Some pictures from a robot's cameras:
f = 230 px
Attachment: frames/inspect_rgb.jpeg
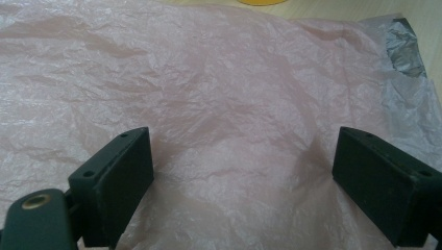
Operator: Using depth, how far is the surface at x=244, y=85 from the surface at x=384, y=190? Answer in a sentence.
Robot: The distance is about 7.9 centimetres.
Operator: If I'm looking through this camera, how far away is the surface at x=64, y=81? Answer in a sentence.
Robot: It's 12.5 centimetres away.
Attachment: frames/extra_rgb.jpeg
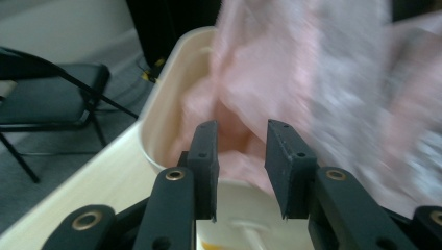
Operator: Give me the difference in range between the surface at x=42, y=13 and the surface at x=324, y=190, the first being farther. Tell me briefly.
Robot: Looks like 118.6 centimetres.
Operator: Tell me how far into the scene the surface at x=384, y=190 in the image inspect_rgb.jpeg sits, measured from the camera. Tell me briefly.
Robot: Roughly 6.8 centimetres from the viewpoint.
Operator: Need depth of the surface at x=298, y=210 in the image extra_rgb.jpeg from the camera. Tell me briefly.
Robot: Roughly 7.9 centimetres.
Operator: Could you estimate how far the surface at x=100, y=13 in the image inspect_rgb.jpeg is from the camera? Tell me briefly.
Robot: 15.4 centimetres from the camera.
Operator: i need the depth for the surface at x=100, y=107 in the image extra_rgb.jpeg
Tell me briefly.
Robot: Close to 149.2 centimetres.
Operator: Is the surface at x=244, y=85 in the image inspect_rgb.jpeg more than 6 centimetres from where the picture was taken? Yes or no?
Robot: yes
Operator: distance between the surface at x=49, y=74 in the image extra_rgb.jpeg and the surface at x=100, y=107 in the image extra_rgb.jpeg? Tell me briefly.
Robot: Approximately 80.5 centimetres.
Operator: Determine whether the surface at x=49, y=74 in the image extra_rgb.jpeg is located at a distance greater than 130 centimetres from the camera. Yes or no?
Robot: no
